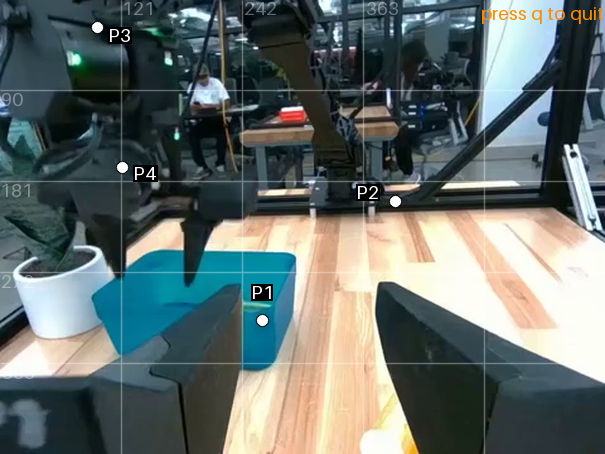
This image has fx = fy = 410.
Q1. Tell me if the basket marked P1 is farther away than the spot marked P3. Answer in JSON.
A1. {"result": true}

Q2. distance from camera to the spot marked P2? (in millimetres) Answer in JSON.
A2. {"result_mm": 784}

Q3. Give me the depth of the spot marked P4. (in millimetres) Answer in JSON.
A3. {"result_mm": 275}

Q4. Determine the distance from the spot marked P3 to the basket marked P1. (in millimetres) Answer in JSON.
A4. {"result_mm": 251}

